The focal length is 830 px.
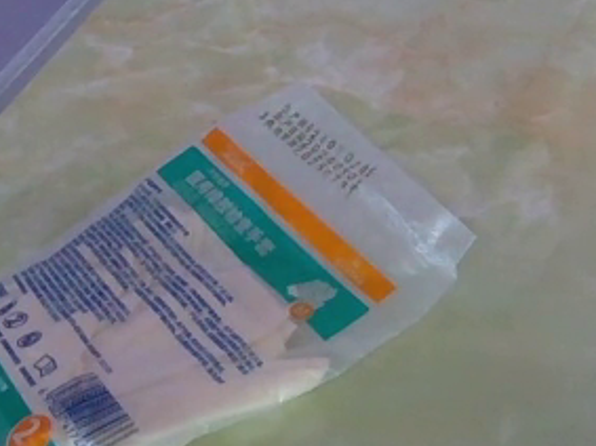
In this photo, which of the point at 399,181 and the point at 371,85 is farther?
the point at 371,85

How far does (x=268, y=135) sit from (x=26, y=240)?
74 millimetres

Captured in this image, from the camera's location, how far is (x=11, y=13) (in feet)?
1.279

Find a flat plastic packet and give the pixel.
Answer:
(177, 308)

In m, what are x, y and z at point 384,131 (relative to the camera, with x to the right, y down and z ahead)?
(0.026, -0.028, 0.249)

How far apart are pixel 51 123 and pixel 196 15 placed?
6.8cm

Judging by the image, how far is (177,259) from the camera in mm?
219

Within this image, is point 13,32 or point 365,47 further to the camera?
point 13,32

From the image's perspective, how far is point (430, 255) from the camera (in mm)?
200

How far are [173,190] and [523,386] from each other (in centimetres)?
11.1

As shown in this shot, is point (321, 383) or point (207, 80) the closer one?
point (321, 383)

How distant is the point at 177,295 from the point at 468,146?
3.63 inches

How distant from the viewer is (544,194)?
218 mm

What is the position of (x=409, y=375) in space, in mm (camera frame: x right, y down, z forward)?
(26, 35, 188)

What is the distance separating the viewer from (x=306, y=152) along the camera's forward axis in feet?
0.753

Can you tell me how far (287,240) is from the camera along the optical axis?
0.215 meters

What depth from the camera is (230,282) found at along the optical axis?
210 millimetres

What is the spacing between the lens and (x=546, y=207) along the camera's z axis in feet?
0.703
